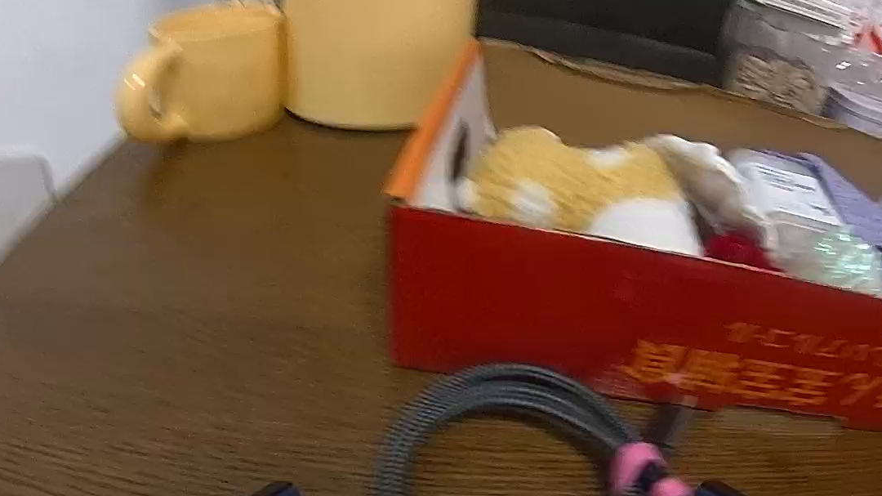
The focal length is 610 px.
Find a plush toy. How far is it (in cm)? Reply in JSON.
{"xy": [621, 194], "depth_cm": 25.3}
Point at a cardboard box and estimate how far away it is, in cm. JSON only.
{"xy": [639, 323], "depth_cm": 20.2}
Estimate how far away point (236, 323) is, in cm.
23.9
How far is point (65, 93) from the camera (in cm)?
60.4
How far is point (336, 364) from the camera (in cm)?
22.9
